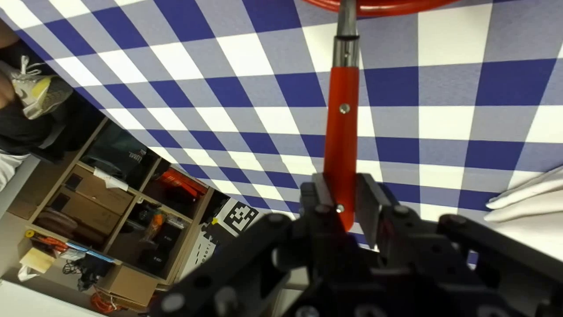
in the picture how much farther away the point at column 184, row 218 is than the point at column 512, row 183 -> 1.679 m
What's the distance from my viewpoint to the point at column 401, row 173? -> 0.369 m
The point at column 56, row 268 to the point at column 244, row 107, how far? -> 1.891 m
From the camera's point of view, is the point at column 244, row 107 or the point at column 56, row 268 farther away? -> the point at column 56, row 268
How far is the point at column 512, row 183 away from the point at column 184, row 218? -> 1.903 m
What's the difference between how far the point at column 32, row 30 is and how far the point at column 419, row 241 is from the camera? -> 0.260 m
